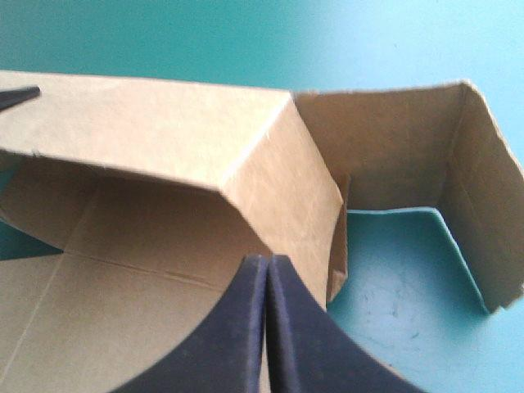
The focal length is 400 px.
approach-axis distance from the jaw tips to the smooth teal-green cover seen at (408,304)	18.2 cm
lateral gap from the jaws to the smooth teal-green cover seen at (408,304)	12.2 cm to the right
